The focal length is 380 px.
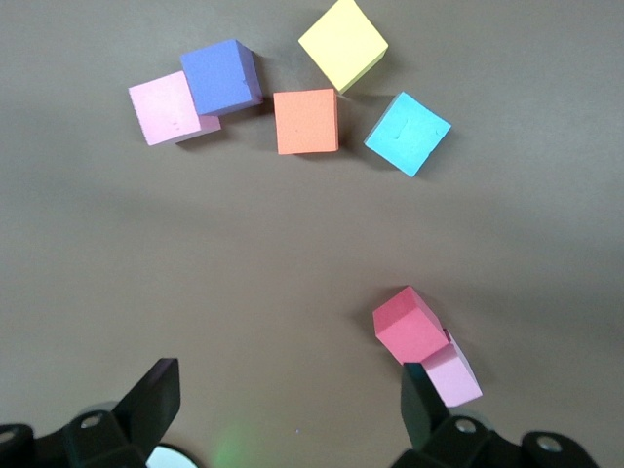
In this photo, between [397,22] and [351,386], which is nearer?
[397,22]

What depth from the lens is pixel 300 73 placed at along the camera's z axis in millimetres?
421

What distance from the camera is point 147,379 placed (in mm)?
130

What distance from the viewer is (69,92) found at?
45.0 centimetres

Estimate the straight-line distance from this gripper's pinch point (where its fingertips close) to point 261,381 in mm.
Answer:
407

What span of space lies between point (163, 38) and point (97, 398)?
523mm

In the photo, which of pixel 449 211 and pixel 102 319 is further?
pixel 102 319

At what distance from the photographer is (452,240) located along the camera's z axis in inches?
17.95

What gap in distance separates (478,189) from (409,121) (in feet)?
0.43

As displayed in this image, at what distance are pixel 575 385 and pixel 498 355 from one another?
0.11 m

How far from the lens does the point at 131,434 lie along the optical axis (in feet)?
0.37

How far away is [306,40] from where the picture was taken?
35.2 centimetres

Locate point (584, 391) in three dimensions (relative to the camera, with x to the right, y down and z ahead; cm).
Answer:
(35.6, 20.2, 49.4)

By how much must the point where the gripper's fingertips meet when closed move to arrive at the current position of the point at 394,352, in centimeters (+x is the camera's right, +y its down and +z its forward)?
(10.3, 7.1, 27.5)

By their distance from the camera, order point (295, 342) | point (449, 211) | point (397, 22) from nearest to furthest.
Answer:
1. point (397, 22)
2. point (449, 211)
3. point (295, 342)

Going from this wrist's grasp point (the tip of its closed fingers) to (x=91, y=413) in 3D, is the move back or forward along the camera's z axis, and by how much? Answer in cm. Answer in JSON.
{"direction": "back", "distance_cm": 5.7}

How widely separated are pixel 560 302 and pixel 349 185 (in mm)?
299

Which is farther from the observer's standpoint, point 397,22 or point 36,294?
point 36,294

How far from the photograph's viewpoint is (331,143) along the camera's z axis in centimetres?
37.7

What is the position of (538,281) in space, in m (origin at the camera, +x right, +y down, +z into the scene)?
(0.274, 0.053, 0.459)

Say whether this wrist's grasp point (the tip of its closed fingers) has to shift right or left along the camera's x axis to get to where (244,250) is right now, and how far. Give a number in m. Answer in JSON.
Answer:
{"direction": "left", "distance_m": 0.080}

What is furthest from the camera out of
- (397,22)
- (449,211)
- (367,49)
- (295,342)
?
(295,342)

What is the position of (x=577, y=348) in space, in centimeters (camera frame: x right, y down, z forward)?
(33.6, 14.1, 47.9)

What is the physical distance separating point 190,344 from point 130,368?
10.8 centimetres

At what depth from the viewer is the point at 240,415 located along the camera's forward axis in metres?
0.56

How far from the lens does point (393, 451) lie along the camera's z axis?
55.1 cm

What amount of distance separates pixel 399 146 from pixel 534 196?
184 mm
